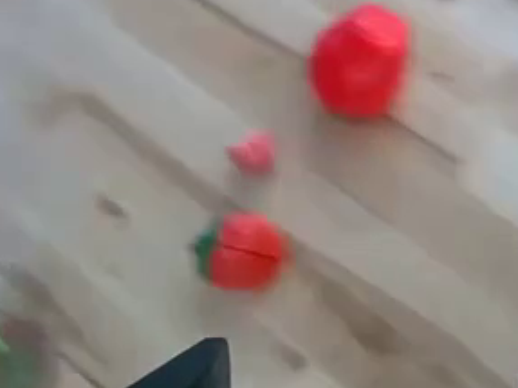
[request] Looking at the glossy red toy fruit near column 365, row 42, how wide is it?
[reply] ~0.050 m
